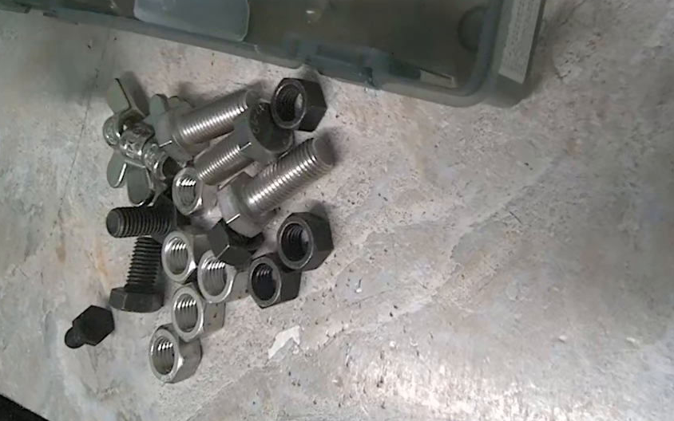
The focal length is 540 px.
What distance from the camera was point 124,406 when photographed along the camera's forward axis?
0.323 meters

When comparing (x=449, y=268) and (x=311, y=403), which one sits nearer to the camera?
(x=449, y=268)

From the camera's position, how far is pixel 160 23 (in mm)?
219

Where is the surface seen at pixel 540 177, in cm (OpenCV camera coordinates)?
(7.0, -1.1, 17.7)

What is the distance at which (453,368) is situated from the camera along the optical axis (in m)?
0.200

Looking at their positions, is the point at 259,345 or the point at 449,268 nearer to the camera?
the point at 449,268

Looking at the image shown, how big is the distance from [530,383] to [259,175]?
0.431 feet

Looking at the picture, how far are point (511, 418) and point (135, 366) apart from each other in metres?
0.211

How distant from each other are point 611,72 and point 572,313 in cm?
7.5

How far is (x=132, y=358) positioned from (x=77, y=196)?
100 millimetres

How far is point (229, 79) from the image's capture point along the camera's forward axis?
27.0cm

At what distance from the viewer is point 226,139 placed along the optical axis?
251 mm

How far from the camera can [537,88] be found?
0.578 feet

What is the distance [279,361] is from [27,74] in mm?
272

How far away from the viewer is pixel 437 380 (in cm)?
20.4

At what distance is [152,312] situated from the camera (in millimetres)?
295

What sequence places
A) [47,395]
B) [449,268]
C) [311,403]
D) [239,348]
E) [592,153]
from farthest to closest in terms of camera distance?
[47,395], [239,348], [311,403], [449,268], [592,153]

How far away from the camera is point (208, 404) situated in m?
0.281

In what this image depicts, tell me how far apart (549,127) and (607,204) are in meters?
0.030

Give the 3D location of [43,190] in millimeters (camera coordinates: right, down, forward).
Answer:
(-185, -14, 375)

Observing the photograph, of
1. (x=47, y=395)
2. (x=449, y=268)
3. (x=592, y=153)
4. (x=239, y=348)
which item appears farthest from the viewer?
(x=47, y=395)

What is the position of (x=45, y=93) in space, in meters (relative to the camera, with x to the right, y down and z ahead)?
(-0.185, -0.073, 0.372)
